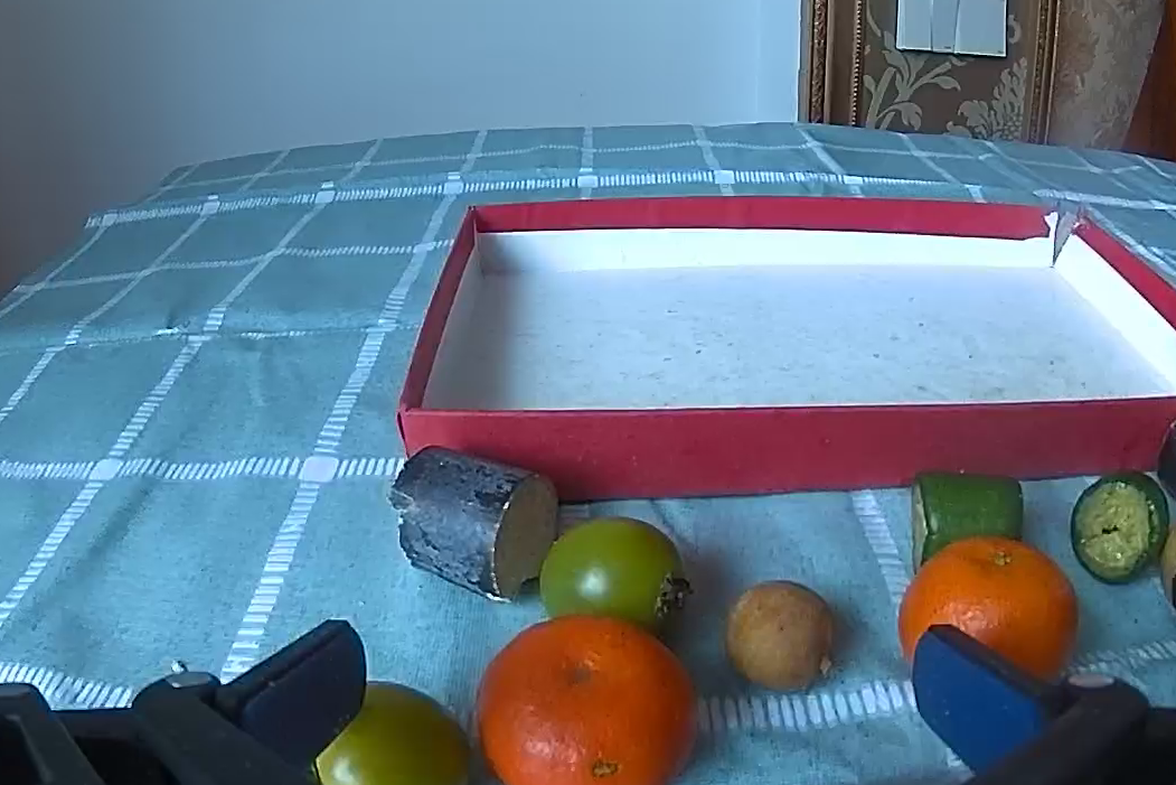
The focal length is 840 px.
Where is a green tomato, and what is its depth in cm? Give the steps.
Location: (611, 564)
Opposite edges: (544, 561), (686, 580)
Apparent size = √((686 − 544)² + (580 − 561)²) = 143 px
Real size ≈ 3.4 cm
Distance from the camera = focal length × real size / apparent size = 840 × 3.4 / 143 = 20.0 cm
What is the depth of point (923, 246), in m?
0.407
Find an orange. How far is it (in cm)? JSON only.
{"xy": [586, 706], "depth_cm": 15.5}
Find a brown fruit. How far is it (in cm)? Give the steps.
Location: (779, 625)
Opposite edges: (725, 635), (833, 635)
Apparent size = 833 − 725 = 108 px
Real size ≈ 2.5 cm
Distance from the camera = focal length × real size / apparent size = 840 × 2.5 / 108 = 19.4 cm
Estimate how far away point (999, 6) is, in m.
0.892
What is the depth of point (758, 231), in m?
0.400
